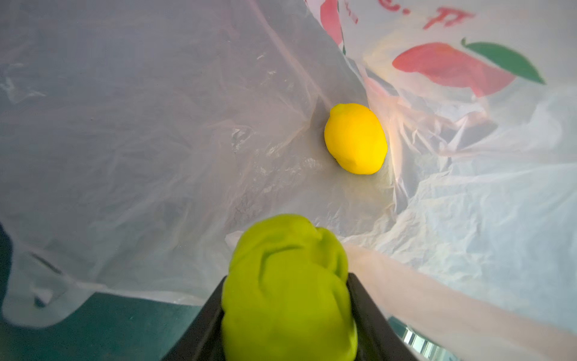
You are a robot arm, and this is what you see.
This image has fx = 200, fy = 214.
The yellow lemon is roughly 78 mm across.
From the viewpoint of this photo, the green lime is 73 mm away.
Straight-line distance, the yellow lemon @ (355, 139) to the green lime @ (287, 290): 189 mm.
Looking through the camera, the yellow lemon is about 227 mm away.
